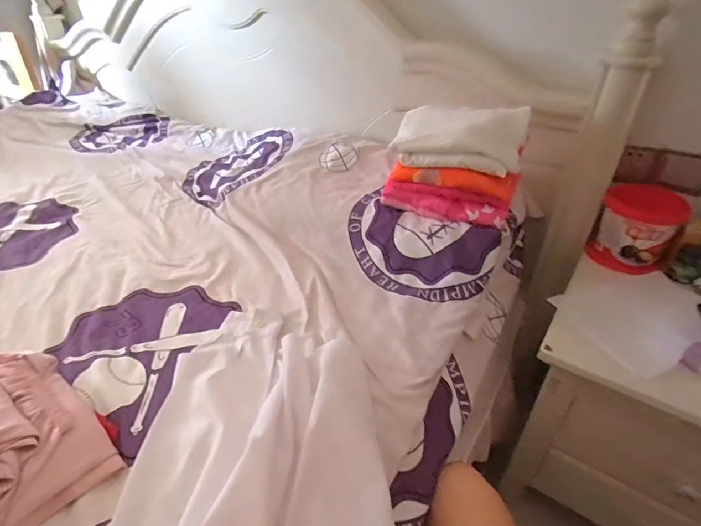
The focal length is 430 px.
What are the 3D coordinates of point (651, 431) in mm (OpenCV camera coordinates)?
(446, 251, 670)

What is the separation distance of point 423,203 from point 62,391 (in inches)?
24.97

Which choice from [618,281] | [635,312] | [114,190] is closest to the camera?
[635,312]

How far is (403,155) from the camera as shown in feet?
2.499

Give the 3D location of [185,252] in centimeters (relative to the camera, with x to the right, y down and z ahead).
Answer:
(-34.0, -2.2, 84.9)

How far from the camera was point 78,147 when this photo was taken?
1219mm

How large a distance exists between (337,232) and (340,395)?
382mm

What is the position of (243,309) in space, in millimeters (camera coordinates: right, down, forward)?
(-188, 80, 728)

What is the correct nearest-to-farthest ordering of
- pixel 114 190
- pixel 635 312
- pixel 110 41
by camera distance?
pixel 635 312 → pixel 114 190 → pixel 110 41

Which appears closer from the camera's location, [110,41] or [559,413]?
[559,413]

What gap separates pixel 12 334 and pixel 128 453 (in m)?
0.346

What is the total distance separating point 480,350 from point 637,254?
1.188 feet

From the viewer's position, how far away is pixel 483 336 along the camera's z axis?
2.429 feet

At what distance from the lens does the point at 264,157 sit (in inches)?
40.01

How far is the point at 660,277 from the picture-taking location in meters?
0.821

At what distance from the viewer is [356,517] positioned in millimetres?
433

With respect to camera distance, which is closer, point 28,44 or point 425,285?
point 425,285

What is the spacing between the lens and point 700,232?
2.628ft

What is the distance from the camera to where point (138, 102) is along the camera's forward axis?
140.3cm

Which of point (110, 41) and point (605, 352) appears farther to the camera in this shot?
point (110, 41)

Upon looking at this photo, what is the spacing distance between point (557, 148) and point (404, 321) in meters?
0.491

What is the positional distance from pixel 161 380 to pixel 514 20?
2.854 feet

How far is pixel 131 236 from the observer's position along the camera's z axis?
88.9 cm
